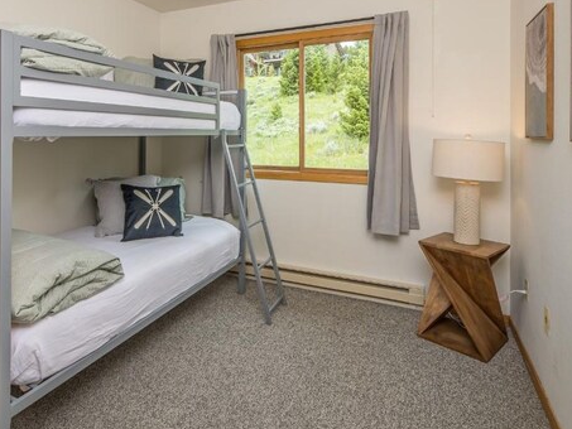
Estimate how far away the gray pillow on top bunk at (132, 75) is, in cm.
302.9
